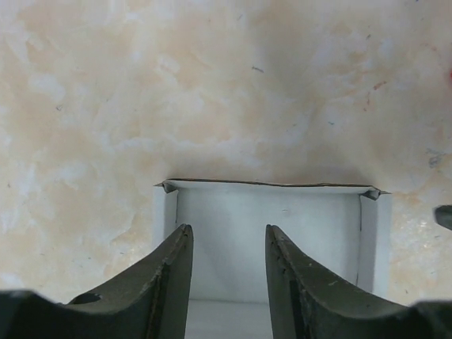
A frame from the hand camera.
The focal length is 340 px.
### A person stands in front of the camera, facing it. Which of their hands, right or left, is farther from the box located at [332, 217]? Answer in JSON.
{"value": "right"}

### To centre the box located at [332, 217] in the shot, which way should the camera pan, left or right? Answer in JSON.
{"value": "right"}

